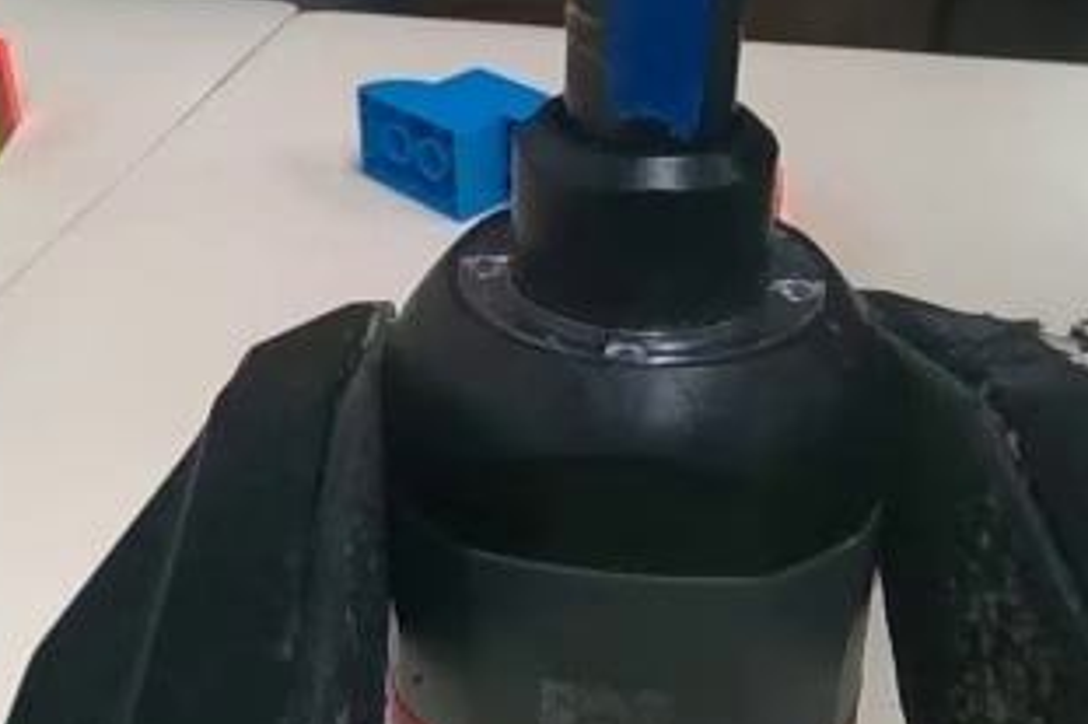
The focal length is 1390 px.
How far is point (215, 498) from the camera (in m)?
0.072
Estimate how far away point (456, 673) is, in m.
0.089
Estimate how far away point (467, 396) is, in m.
0.083
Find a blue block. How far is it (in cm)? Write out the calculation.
Location: (432, 134)
Edge pixels: (412, 198), (459, 74)
Size in the image = √((459 - 412)² + (198 - 74)²) = 133 px
Actual size ≈ 4.1 cm
Distance from the camera = focal length × actual size / size in the image = 1390 × 4.1 / 133 = 42.8 cm
